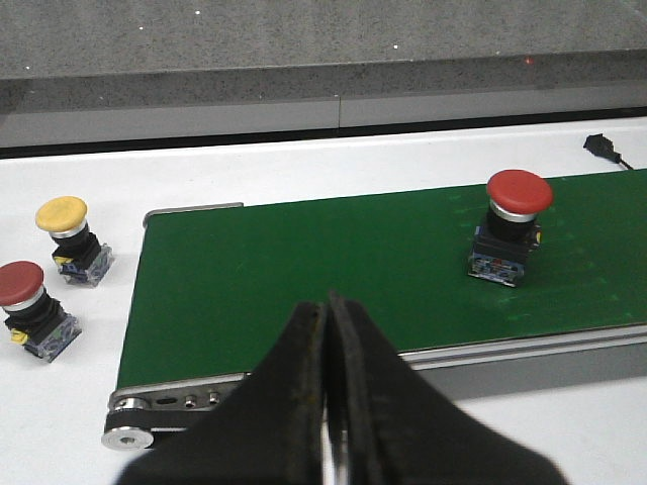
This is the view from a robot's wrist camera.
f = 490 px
1. gripper aperture needed for the red button at (x=518, y=191)? I need it in cm. Use a full sentence.
The true width of the red button at (x=518, y=191) is 3.8 cm.
2. Which sits in front relative to the camera, the yellow button at (x=62, y=214) or the red button at (x=518, y=191)? Use a full sentence.
The yellow button at (x=62, y=214) and the red button at (x=518, y=191) differ in depth, and the closer of them is the red button.
